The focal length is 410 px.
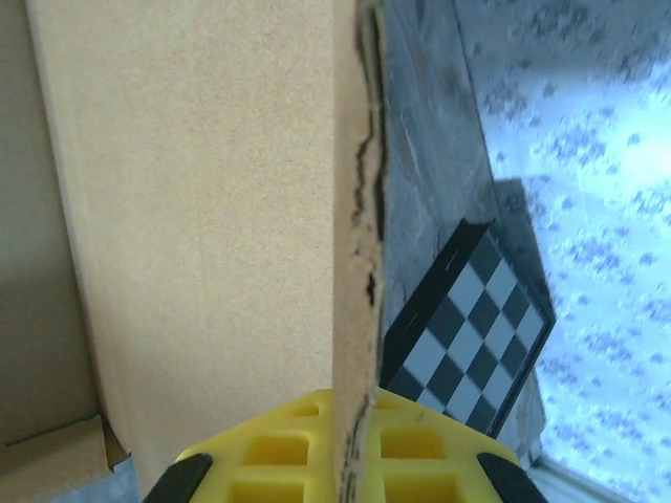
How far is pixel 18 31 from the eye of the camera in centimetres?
20.8

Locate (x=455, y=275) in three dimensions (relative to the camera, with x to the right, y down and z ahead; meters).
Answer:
(0.114, 0.022, 0.394)

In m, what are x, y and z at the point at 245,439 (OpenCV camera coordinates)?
(-0.015, 0.031, 0.068)

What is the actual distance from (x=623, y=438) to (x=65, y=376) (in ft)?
1.95

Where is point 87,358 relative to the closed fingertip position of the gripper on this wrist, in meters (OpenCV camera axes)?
(-0.155, 0.031, 0.157)

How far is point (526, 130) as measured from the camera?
420 millimetres

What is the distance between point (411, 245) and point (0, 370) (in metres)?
0.33

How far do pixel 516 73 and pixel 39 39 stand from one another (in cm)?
38.9

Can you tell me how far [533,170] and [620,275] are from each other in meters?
0.14

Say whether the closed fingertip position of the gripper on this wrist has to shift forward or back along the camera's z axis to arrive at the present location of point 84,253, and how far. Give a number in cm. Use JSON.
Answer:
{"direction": "forward", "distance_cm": 13.3}

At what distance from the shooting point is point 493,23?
397mm

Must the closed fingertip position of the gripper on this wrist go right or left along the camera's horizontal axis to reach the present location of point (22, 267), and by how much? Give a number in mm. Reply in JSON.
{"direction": "left", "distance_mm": 175}

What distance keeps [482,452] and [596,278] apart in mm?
449

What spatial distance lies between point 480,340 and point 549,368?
19.4cm

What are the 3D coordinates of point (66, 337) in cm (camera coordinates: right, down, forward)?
(-16.1, 5.1, 24.2)

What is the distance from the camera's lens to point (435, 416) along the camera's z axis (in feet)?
0.24

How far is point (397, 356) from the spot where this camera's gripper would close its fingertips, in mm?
285

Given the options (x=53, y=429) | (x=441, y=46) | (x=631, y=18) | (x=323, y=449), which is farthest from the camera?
(x=441, y=46)

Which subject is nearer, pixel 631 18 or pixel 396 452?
pixel 396 452

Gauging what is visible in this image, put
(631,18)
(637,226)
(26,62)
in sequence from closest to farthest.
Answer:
(26,62), (631,18), (637,226)

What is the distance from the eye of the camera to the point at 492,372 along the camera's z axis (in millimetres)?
433

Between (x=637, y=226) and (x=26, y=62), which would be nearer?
(x=26, y=62)

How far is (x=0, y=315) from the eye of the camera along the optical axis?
0.727 ft

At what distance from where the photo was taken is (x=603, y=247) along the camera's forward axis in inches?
16.25

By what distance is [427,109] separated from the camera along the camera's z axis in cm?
40.7

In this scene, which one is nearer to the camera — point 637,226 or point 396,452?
point 396,452

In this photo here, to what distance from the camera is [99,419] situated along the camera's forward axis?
0.26 meters
